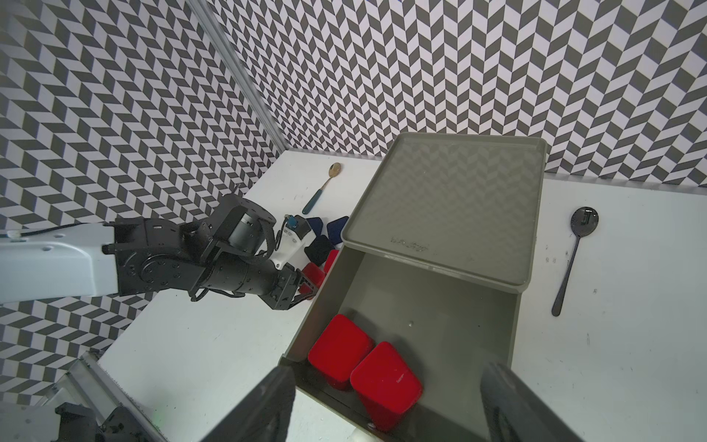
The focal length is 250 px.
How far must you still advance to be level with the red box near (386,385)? ~86mm
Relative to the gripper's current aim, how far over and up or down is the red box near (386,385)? right 8mm, down 138mm
